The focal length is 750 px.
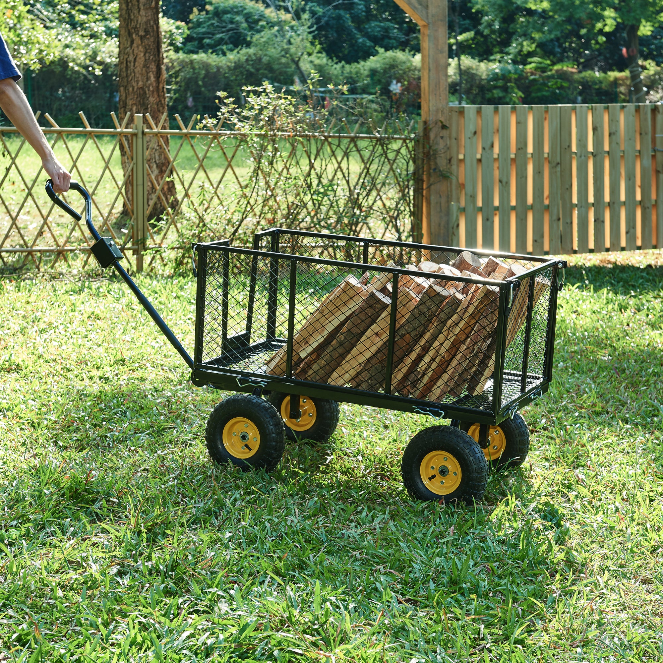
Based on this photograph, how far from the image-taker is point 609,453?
139 inches

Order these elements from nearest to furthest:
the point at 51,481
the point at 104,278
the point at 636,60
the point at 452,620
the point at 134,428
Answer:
the point at 452,620, the point at 51,481, the point at 134,428, the point at 104,278, the point at 636,60

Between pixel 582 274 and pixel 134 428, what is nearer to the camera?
pixel 134 428

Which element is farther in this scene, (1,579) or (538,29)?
(538,29)

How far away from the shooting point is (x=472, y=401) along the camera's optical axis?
120 inches

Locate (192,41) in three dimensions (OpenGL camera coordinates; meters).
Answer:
(-4.72, 9.81, -25.39)

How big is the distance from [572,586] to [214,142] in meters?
5.69

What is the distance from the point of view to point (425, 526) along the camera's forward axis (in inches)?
111

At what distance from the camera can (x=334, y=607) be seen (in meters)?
2.33

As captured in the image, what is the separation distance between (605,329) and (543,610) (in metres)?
3.43

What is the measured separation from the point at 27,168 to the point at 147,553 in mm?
11577

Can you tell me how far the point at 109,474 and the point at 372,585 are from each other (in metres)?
1.34

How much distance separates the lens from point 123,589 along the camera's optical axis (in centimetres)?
239

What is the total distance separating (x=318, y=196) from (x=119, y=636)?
17.5ft

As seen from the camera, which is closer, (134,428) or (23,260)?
(134,428)

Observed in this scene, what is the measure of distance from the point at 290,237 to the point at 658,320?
2892mm

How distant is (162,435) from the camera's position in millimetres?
3666

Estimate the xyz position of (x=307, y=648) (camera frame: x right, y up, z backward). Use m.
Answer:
(-0.07, -0.90, -2.13)

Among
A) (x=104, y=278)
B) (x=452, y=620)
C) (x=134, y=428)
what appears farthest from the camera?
(x=104, y=278)

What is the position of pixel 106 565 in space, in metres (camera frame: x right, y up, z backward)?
(-0.75, -0.79, -2.52)

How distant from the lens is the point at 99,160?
47.3 feet

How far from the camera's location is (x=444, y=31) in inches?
271

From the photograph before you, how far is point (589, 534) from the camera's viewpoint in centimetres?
282
